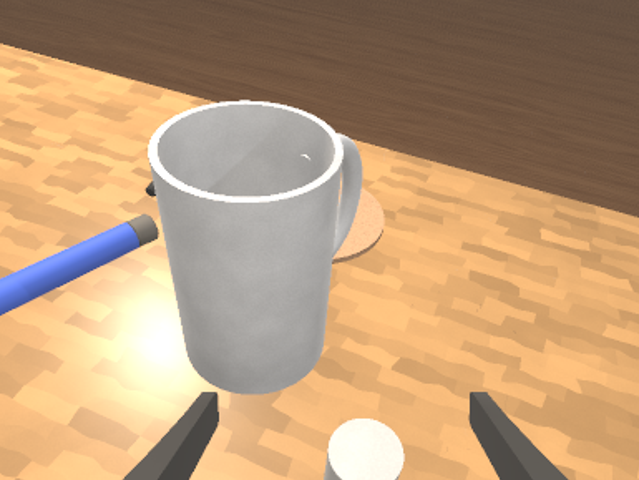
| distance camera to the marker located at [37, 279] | 0.268 m |
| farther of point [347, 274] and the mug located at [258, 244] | Point [347, 274] |
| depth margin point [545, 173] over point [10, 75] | 1.103 m |
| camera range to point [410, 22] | 2.498 m |
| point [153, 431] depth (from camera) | 0.222 m |
